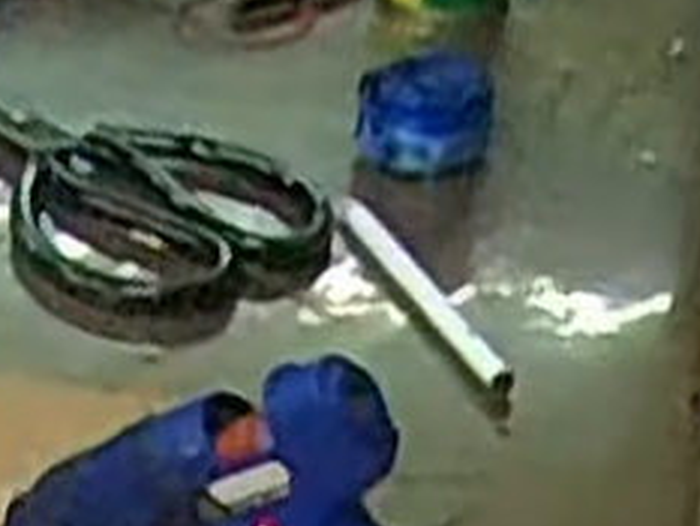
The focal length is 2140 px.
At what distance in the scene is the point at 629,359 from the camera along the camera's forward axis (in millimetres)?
635

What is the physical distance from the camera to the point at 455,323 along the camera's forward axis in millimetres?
654

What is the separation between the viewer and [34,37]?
2.769ft

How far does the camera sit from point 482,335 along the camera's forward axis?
0.646 metres

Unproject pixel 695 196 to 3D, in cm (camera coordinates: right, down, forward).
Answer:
(12.1, -2.3, 76.7)

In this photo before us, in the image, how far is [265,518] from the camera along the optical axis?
0.468m

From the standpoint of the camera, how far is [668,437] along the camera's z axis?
61.8 cm

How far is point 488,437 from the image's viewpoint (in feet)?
1.998

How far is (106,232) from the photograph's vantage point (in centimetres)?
68.6

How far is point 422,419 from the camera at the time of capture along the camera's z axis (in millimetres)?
615

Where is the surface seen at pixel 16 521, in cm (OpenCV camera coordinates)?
(-7.9, 6.2, 50.5)
